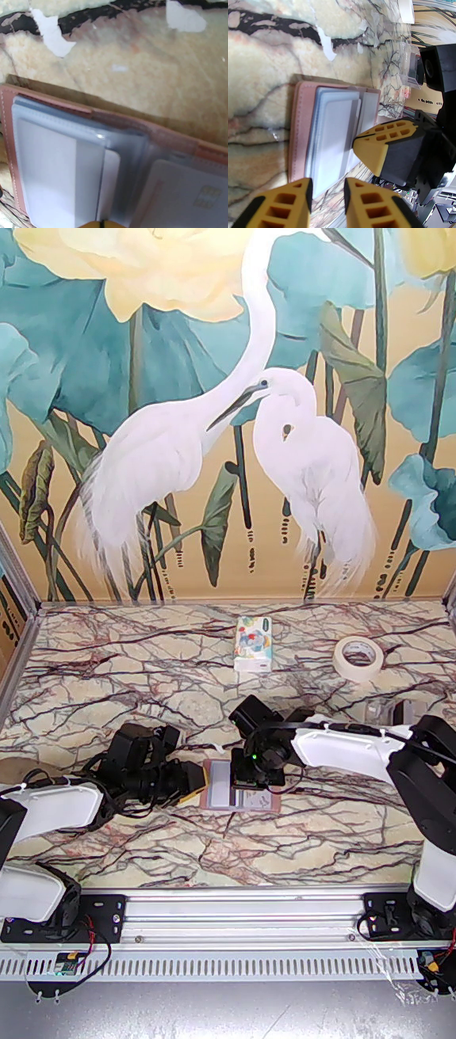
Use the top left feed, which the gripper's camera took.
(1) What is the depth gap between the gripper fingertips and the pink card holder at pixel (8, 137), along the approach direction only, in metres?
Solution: 0.035 metres.
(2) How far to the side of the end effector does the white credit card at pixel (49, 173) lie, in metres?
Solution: Left: 0.030 metres.
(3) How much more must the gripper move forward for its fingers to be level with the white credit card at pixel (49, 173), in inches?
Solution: 0.7 inches.
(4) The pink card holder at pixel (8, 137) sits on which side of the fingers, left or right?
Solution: Left.
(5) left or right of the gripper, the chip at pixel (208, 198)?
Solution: Right.
